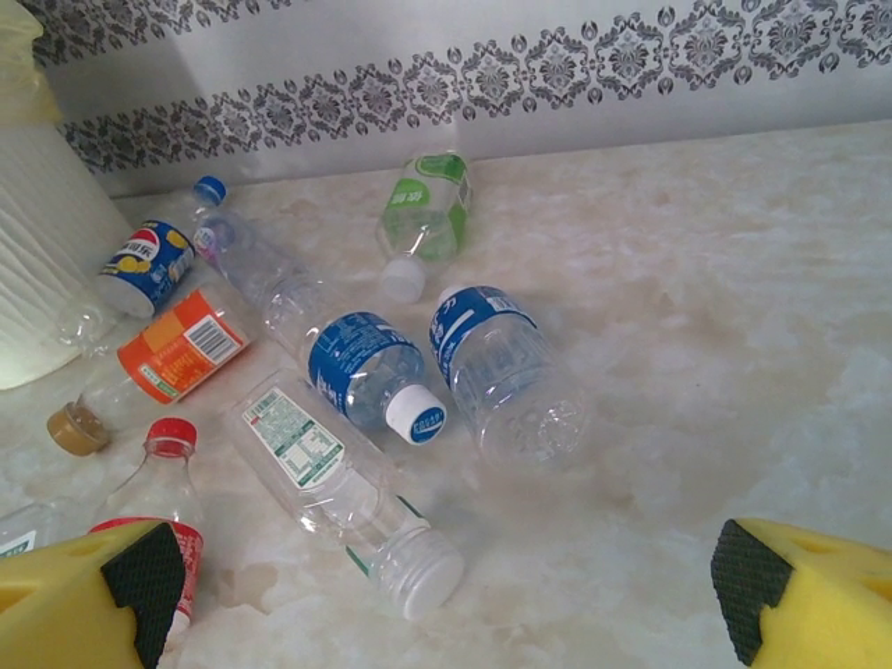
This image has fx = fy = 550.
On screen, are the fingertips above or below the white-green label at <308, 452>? Below.
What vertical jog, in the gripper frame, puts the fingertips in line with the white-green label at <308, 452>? 4.3 inches down.
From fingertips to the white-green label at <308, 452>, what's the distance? Roughly 8.5 inches.
